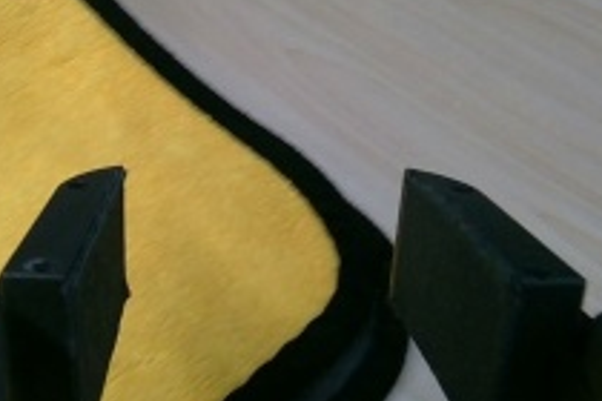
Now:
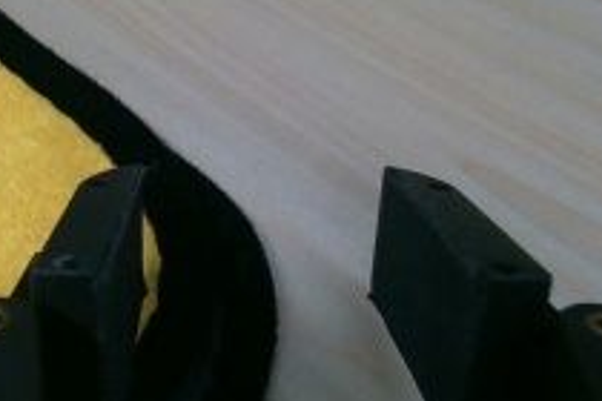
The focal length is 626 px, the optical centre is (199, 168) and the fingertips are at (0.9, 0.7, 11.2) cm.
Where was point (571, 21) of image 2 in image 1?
out of view
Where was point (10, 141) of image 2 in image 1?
[222, 173]
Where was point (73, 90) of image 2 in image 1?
[262, 141]
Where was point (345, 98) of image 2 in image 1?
[454, 163]
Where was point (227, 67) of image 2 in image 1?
[368, 134]
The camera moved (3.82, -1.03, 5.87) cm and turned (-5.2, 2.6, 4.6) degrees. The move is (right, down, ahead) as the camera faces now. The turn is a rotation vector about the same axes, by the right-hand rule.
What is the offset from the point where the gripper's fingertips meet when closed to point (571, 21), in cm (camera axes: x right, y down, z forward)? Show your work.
In image 1: out of view, so can't triangulate
Estimated depth ≈ 15.0 cm
Right of the camera = (x − centre x) × depth / focal length = (571 − 199) × 15.0 / 626 = 8.9 cm
Down from the camera = (y − centre y) × depth / focal length = (21 − 168) × 15.0 / 626 = -3.5 cm
From the fingertips = (right, down, depth) − fingertips = (8.9, -3.5, 15.0) − (0.9, 0.7, 11.2) = (8.0, -4.2, 3.8) cm
Between the fingers? no
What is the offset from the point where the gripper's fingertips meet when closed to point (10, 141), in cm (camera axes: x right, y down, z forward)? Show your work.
In image 1: (222, 173)
Lens distortion: small
Without the rotation = (222, 173) rotated by (5.2, -2.6, -4.6) degrees = (192, 115)
Shift in x = 192 − 10 = 182 px
Pixels from centre = 192 − 199 = -7 px
Depth = (focal length × move right − pixels from centre × move ahead) / shift = (626 × 3.82 − (-7) × 5.87) / 182 = (2391.32 − (-41.09)) / 182 = 2432.41 / 182 = 13.4 cm
Right of the camera = (x − centre x) × depth / focal length = (10 − 199) × 13.4 / 626 = -4.0 cm
Down from the camera = (y − centre y) × depth / focal length = (141 − 168) × 13.4 / 626 = -0.6 cm
From the fingertips = (right, down, depth) − fingertips = (-4.0, -0.6, 13.4) − (0.9, 0.7, 11.2) = (-4.9, -1.3, 2.2) cm
Between the fingers? no
